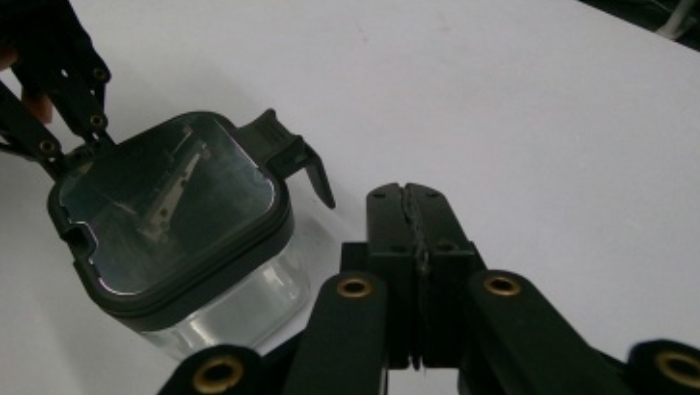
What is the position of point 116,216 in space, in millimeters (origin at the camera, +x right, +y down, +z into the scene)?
(-83, 7, 153)

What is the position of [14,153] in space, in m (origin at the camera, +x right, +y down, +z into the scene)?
(-0.144, -0.019, 0.184)

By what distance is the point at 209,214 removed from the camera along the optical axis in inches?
5.96

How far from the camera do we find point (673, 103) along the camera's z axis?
0.974ft

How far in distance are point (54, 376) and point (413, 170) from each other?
21.8 centimetres

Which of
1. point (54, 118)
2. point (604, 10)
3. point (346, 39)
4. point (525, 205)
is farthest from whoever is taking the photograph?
point (604, 10)

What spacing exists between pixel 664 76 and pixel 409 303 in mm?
352

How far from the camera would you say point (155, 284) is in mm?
137

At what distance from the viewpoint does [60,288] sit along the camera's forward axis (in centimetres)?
23.1

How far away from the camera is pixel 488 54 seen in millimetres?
334

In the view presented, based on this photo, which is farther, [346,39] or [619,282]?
[346,39]

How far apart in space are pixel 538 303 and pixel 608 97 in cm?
30.1

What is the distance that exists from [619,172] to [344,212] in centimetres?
18.0

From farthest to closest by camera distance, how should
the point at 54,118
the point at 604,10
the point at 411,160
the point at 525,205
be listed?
the point at 604,10
the point at 54,118
the point at 411,160
the point at 525,205

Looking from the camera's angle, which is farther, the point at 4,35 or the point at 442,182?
the point at 442,182

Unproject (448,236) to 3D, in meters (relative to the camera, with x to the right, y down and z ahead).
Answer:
(0.020, 0.008, 0.083)

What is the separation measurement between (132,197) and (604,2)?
1853 millimetres

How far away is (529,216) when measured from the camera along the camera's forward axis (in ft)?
0.807

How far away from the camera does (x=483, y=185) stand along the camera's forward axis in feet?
0.852

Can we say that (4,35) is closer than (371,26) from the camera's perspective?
Yes

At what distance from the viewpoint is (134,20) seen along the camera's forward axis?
1.228ft

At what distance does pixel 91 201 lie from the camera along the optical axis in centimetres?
15.7

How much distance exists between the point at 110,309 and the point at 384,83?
242 mm
